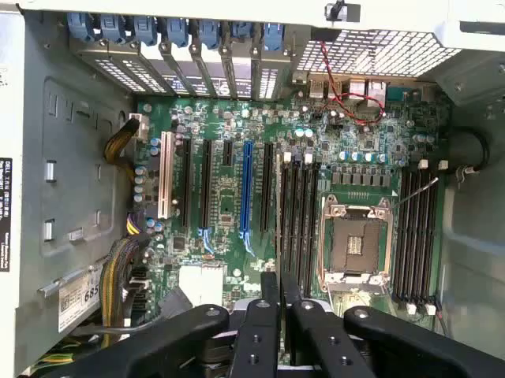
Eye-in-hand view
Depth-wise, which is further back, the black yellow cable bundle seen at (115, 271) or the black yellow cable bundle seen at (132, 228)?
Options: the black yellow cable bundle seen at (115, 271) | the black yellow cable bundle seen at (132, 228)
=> the black yellow cable bundle seen at (132, 228)
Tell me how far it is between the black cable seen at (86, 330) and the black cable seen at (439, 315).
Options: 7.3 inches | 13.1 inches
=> 13.1 inches
